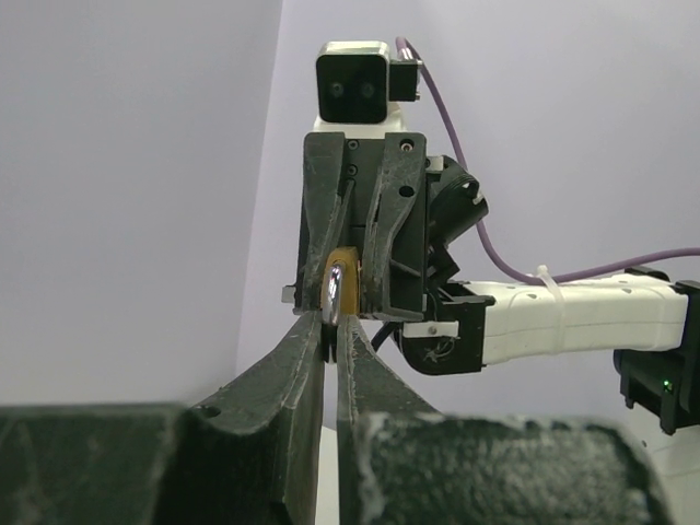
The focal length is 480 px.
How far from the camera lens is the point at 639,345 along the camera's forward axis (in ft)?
1.29

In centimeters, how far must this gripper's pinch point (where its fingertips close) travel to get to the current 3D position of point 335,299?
0.8

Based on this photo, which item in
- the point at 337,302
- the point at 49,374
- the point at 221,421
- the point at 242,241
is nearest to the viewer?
the point at 221,421

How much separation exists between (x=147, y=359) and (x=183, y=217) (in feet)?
0.83

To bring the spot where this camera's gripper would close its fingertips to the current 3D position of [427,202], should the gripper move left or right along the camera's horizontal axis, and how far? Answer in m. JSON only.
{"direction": "right", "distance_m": 0.047}

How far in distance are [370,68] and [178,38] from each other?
0.58 metres

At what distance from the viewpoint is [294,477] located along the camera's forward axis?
0.193 feet

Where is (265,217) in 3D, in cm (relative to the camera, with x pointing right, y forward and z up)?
(-18.0, 100.9, 9.6)

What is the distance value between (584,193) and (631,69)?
0.20 metres

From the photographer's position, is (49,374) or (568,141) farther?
(568,141)

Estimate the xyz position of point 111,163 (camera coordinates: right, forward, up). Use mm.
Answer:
(-338, 667, 140)

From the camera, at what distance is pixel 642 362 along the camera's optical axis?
0.43 metres

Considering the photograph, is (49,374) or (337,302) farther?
(49,374)

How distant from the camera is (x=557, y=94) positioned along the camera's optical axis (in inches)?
31.38

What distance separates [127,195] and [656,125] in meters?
0.83

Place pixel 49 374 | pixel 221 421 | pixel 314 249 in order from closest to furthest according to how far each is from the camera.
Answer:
1. pixel 221 421
2. pixel 314 249
3. pixel 49 374

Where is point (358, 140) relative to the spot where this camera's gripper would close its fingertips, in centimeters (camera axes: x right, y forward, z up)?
(0.9, 12.2, 8.8)

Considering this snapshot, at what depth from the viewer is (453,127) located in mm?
862

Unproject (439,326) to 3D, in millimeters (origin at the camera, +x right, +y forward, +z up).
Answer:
(64, 341, -46)

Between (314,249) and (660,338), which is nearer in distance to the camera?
(314,249)

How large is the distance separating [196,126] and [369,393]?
0.81m

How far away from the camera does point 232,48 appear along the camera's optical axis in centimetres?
84.1

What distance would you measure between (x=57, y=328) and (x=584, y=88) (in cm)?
88.6

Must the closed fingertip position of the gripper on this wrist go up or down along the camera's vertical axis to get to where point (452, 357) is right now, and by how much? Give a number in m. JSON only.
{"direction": "down", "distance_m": 0.052}

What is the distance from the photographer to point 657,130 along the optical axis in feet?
2.46

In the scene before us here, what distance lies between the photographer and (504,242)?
0.85m

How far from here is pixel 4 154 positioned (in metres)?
0.54
